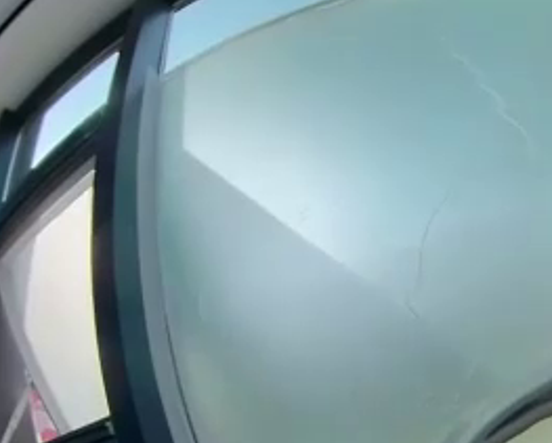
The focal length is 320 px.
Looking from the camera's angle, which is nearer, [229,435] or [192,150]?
[229,435]

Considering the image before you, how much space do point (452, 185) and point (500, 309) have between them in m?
0.24

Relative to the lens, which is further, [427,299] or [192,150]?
[192,150]

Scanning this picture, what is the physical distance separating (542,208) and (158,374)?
75.1 cm

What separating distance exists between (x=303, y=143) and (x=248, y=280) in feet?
0.95

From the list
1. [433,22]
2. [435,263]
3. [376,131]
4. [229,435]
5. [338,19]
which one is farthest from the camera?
[338,19]

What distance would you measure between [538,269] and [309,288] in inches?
15.40

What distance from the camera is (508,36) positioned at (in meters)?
0.59

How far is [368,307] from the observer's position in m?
0.49

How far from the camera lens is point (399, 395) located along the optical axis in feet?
1.34

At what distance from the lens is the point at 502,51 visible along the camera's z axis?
580mm

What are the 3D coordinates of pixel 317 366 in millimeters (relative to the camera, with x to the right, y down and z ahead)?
(55, 233, 491)

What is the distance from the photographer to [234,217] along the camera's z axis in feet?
2.24

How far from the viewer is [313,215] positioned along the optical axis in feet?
1.97

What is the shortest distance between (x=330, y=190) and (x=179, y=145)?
43.2 centimetres

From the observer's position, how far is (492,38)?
1.988 ft

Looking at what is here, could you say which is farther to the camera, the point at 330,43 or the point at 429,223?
the point at 330,43

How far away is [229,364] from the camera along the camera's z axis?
57.0cm

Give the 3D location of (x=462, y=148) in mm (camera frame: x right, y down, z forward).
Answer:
(322, -153, 524)

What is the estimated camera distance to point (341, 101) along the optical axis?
2.244ft

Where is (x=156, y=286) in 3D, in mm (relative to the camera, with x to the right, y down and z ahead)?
(-250, 123, 698)

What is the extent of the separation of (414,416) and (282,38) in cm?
92.9

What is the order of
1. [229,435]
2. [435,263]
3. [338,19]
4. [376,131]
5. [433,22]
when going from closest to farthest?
[435,263], [229,435], [376,131], [433,22], [338,19]
